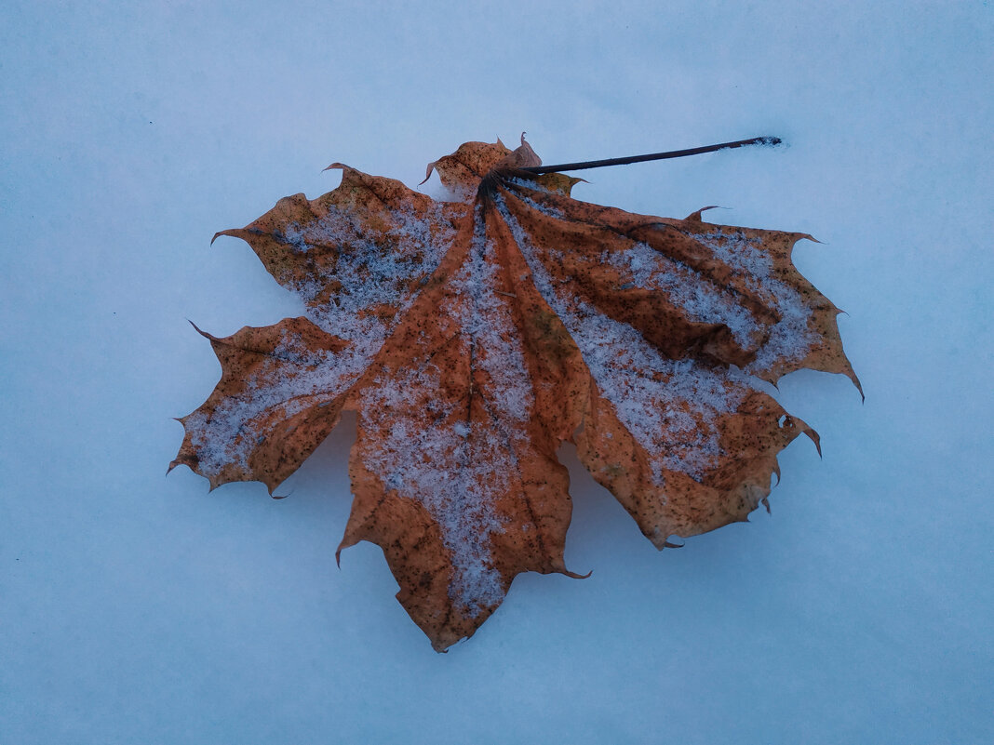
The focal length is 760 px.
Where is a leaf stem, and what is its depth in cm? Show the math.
Pixel: (651, 156)
Edges: (523, 170), (781, 140)
Size in the image = √((781 − 523)² + (170 − 140)²) = 260 px
Physical size ≈ 5.7 cm
Distance = focal length × physical size / size in the image = 760 × 5.7 / 260 = 16.7 cm
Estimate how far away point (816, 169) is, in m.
0.177
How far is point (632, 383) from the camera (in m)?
0.143
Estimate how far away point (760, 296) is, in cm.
14.9
